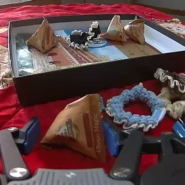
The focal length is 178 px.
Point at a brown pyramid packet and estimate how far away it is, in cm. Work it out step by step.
Position in the image: (83, 130)
Opposite edges: (73, 150), (90, 94)
Apparent size = √((90 − 73)² + (150 − 94)²) = 59 px
Physical size ≈ 5.1 cm
Distance = focal length × physical size / apparent size = 178 × 5.1 / 59 = 15.4 cm
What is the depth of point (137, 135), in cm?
9.4
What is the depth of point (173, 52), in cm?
23.5
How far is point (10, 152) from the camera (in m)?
0.075
